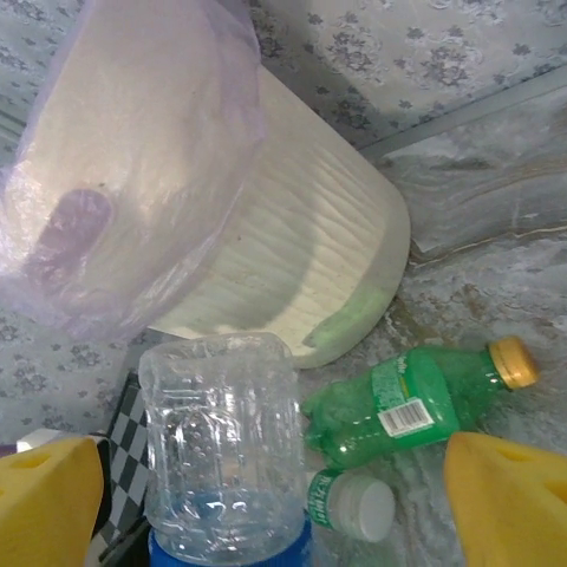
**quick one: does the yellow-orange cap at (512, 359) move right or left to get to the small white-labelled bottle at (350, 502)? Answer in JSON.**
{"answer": "left"}

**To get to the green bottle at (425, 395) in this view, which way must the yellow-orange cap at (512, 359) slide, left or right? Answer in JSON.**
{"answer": "left"}

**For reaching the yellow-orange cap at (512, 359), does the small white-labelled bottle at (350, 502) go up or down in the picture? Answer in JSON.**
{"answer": "up"}

